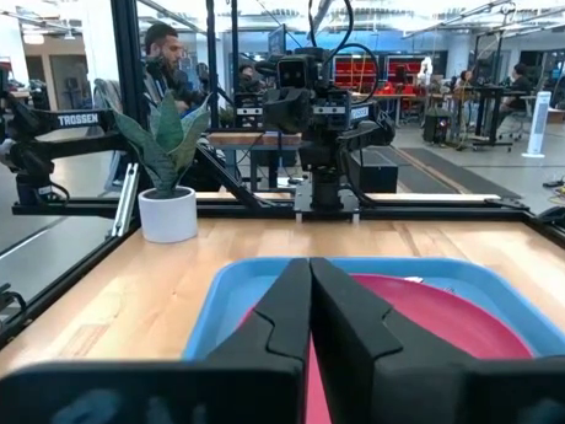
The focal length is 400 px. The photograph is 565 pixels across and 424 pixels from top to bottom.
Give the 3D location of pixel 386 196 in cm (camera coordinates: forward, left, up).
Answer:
(89.3, -23.1, 3.6)

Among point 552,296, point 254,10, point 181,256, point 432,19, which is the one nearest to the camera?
point 552,296

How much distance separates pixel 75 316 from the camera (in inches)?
17.81

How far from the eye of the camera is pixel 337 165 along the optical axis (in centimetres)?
74.8

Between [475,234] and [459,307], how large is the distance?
1.086 feet

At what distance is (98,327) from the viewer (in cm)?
43.2

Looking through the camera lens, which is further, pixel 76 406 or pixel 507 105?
pixel 507 105

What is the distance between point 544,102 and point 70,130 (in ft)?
17.812

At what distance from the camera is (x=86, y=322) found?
43.9 centimetres

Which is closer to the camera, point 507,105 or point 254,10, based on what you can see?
point 254,10

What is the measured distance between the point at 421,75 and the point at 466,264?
16.779 feet

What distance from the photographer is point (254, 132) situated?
2177 millimetres

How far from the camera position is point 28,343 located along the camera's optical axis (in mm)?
402

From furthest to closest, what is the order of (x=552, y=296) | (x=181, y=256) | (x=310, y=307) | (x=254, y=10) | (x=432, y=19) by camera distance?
(x=432, y=19)
(x=254, y=10)
(x=181, y=256)
(x=552, y=296)
(x=310, y=307)

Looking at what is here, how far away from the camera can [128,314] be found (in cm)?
45.6

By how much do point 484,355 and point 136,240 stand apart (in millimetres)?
541

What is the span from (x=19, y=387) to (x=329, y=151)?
2.353 feet

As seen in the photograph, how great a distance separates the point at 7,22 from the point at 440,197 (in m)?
5.771

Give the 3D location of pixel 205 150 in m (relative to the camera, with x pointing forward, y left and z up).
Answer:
(0.767, 0.149, 0.119)

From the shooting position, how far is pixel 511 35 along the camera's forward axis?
5.046 m

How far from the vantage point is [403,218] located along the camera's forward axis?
30.38 inches

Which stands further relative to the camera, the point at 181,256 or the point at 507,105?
the point at 507,105

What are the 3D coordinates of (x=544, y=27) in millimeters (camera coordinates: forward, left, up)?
(4986, -3269, 2297)
